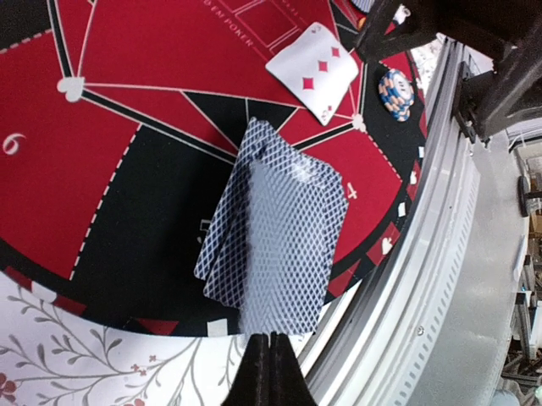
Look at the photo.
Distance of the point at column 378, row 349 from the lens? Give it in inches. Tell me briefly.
The depth of the point at column 378, row 349 is 8.3in.
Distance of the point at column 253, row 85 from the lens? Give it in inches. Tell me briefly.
The depth of the point at column 253, row 85 is 7.0in.
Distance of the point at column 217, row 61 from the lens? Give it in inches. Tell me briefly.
The depth of the point at column 217, row 61 is 6.6in.
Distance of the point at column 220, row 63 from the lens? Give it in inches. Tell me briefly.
The depth of the point at column 220, row 63 is 6.7in.
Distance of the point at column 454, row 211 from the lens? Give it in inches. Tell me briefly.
The depth of the point at column 454, row 211 is 11.9in.
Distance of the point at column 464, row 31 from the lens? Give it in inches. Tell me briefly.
The depth of the point at column 464, row 31 is 5.1in.
